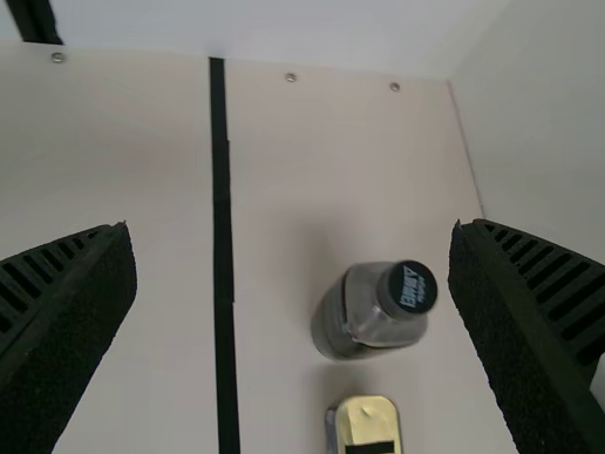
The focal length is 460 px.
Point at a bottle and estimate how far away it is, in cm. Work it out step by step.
Pixel: (369, 317)
Edge pixels: (363, 263), (384, 350)
Apparent size = √((384 - 363)² + (350 - 263)²) = 89 px
Actual size ≈ 6.5 cm
Depth = focal length · actual size / apparent size = 460 · 6.5 / 89 = 33.6 cm
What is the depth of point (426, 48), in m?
0.58
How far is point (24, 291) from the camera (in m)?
0.08
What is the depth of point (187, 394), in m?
0.40
